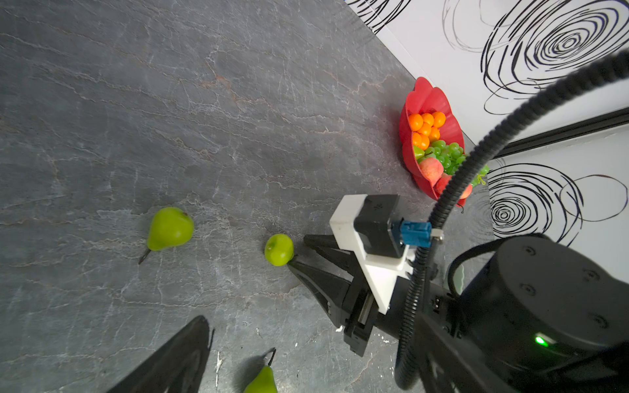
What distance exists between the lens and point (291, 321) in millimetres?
243

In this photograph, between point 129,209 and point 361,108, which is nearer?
point 129,209

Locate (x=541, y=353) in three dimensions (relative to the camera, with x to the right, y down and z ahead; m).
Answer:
(0.119, 0.075, 0.114)

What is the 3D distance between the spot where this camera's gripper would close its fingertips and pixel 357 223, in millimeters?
64

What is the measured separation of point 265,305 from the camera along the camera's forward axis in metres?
0.23

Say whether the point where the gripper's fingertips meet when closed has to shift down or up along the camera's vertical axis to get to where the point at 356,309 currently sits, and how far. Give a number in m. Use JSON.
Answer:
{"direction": "down", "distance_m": 0.040}

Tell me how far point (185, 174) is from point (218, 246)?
0.229 ft

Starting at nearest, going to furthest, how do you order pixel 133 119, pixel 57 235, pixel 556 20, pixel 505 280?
1. pixel 505 280
2. pixel 57 235
3. pixel 133 119
4. pixel 556 20

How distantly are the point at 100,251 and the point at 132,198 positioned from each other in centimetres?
4.1

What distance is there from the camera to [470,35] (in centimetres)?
48.2

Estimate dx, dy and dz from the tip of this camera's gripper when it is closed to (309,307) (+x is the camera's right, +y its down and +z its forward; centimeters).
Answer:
(-0.3, 6.8, 16.5)

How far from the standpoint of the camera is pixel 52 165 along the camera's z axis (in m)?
0.16

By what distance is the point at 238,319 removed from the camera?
212 millimetres

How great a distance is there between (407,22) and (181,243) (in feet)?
1.91

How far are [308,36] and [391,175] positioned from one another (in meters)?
0.26

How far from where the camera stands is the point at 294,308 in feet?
0.81

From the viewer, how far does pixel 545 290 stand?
0.12 m

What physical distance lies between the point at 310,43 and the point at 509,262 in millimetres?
351

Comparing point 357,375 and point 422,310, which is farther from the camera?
point 357,375

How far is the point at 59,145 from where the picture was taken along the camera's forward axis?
159 millimetres

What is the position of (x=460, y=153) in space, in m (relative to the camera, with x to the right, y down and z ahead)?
(0.319, -0.093, 0.475)

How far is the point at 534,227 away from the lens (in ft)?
2.19

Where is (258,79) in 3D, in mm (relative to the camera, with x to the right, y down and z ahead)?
(-67, -138, 269)

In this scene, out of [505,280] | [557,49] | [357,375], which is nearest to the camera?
[505,280]

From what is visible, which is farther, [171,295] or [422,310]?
[171,295]

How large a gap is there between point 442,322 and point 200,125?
27.0 centimetres

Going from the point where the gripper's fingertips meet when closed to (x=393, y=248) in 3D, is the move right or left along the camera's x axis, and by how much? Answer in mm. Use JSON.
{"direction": "right", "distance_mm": 51}
